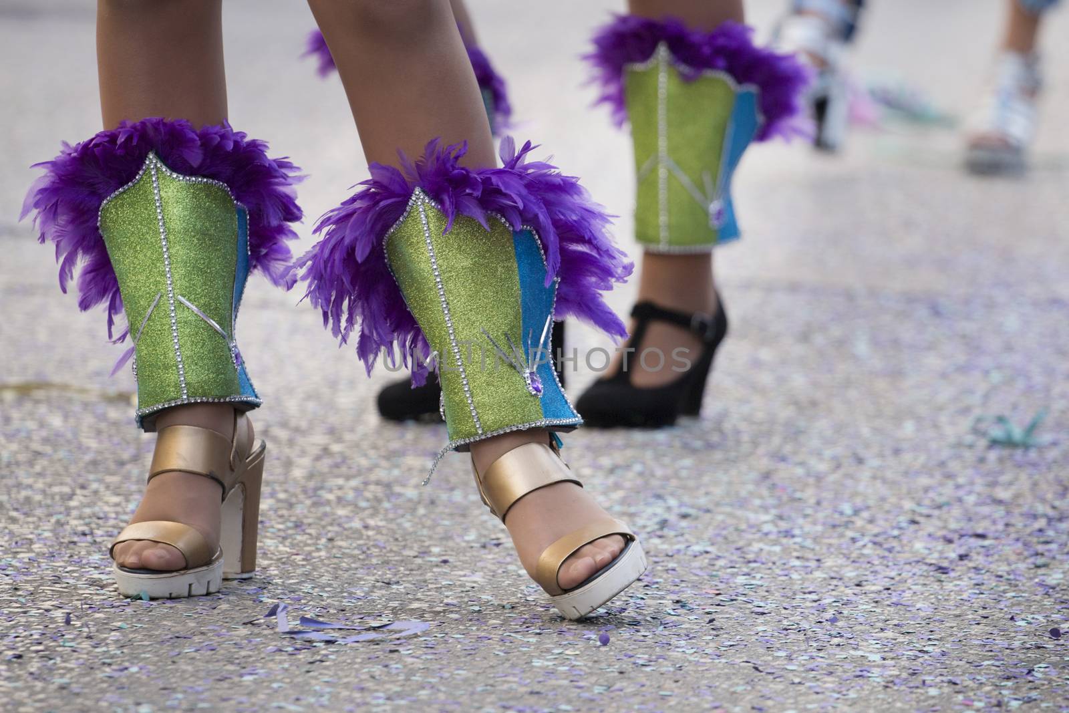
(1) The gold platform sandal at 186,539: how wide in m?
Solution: 0.10 m.
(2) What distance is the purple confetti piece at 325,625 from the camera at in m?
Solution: 1.54 m.
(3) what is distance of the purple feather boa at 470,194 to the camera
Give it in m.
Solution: 1.59 m.
